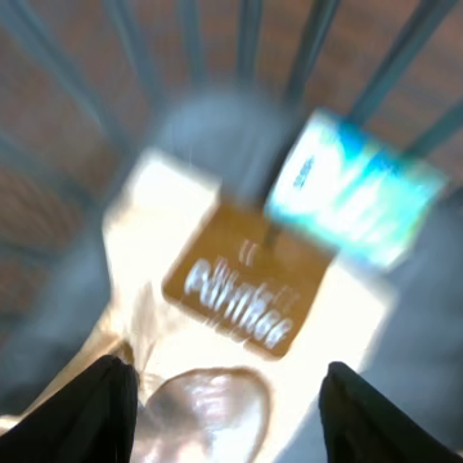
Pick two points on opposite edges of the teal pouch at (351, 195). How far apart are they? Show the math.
Real size ≈ 6.1 cm
Opposite edges: (326, 243), (381, 143)
Apparent size = √((381 − 326)² + (243 − 143)²) = 114 px
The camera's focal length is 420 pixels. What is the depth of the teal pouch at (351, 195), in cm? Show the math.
Distance = focal length × real size / apparent size = 420 × 6.1 / 114 = 22.5 cm
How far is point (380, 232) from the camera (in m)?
0.223
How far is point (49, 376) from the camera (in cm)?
23.3
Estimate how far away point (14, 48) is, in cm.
13.3
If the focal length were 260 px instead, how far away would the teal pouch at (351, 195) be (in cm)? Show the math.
Distance = focal length × real size / apparent size = 260 × 6.1 / 114 = 13.9 cm
